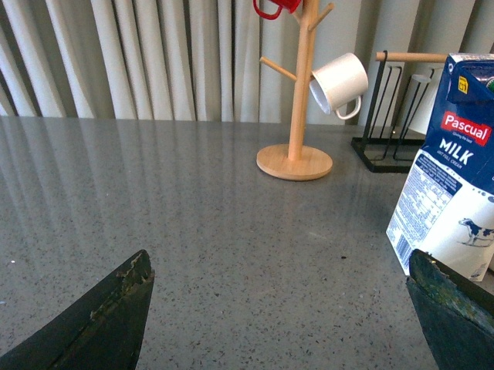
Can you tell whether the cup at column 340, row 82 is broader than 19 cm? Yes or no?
no
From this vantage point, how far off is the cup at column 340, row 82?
44 cm
